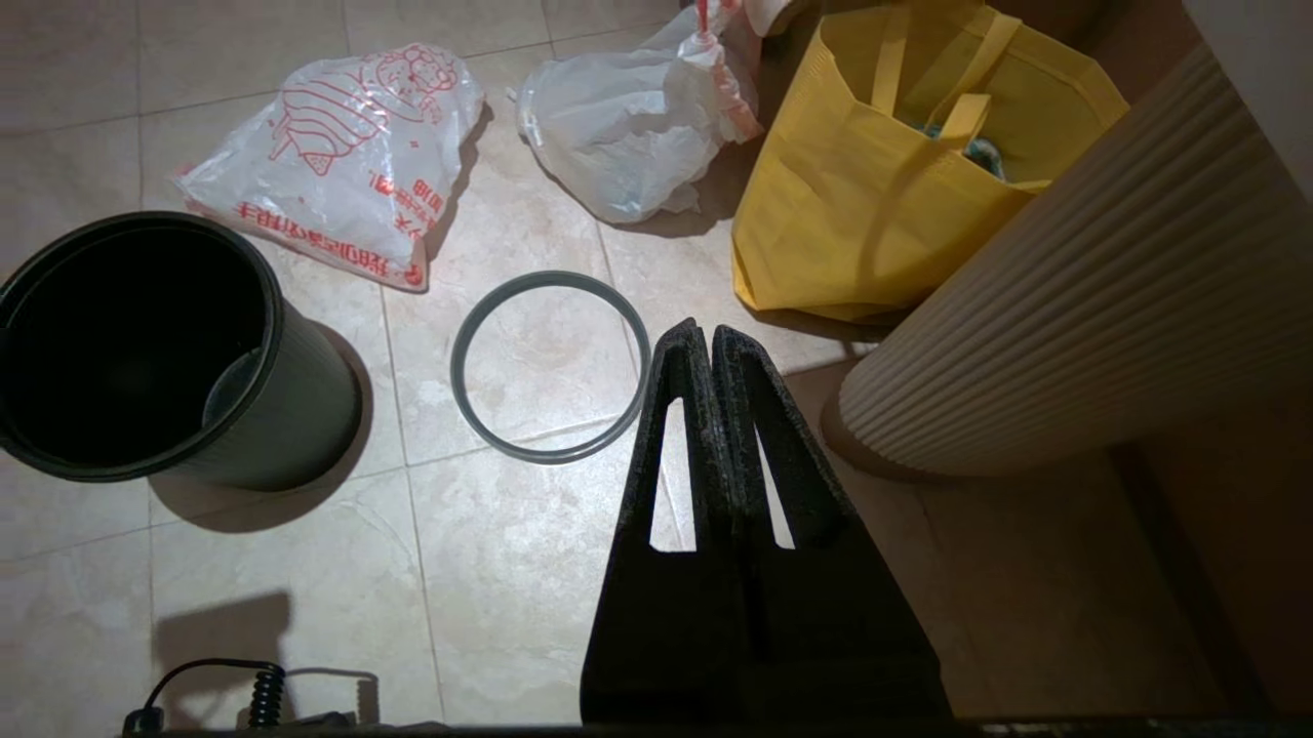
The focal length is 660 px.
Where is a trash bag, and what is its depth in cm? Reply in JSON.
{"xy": [631, 116], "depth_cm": 77.0}
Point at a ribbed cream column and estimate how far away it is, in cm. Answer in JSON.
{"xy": [1123, 316], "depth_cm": 37.6}
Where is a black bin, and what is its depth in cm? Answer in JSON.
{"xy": [170, 372], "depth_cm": 76.0}
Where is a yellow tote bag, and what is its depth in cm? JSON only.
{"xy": [873, 208], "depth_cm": 64.7}
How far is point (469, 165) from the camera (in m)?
0.947
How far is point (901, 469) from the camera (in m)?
0.772
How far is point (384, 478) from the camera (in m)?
0.807
